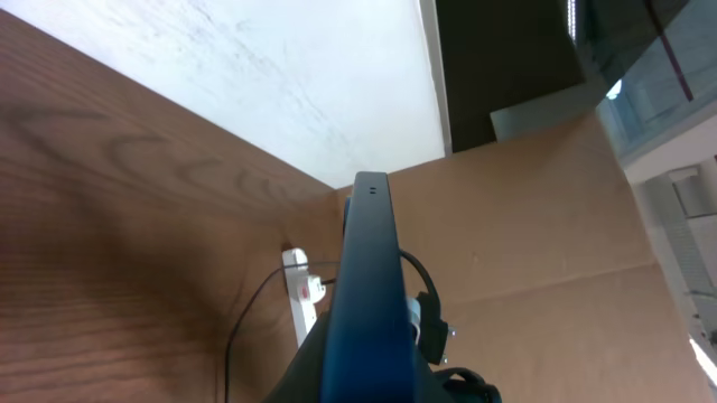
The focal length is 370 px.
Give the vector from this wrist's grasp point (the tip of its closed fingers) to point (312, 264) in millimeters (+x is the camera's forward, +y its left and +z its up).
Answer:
(742, 112, -111)

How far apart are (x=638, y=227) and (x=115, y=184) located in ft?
3.452

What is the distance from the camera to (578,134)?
950mm

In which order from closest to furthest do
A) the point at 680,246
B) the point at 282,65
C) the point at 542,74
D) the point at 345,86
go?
the point at 282,65
the point at 345,86
the point at 542,74
the point at 680,246

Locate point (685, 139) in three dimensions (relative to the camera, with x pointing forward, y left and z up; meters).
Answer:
(1.952, -1.755, 0.340)

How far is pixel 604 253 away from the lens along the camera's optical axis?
88.4 cm

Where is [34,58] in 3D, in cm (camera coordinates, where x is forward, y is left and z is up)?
(33.3, 30.3, 13.3)

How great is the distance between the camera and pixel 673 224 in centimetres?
275.7

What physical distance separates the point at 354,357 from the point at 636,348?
3.426 ft

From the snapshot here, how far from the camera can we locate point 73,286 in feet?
1.031

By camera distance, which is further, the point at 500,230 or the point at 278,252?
the point at 500,230

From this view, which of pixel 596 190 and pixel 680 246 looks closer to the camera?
pixel 596 190

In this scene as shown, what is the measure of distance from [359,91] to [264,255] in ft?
1.071

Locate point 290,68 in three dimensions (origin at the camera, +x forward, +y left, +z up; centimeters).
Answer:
(49.9, 9.7, 18.3)

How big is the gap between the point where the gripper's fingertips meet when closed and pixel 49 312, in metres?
0.324

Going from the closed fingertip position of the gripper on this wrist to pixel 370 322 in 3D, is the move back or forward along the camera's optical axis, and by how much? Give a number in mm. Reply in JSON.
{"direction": "back", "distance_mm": 19}

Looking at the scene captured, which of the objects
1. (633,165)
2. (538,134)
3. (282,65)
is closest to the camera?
(282,65)

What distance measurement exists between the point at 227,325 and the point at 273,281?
0.514ft

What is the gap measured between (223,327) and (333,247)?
0.538m

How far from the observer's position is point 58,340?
0.960ft

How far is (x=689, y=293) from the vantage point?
2675 millimetres

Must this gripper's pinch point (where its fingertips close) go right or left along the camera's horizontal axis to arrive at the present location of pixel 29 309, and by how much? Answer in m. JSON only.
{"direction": "left", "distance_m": 0.256}

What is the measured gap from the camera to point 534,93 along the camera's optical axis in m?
0.898

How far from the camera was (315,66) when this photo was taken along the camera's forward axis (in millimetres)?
506

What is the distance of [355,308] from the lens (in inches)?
3.18

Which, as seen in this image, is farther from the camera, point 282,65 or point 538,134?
point 538,134

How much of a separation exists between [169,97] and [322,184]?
1.917ft
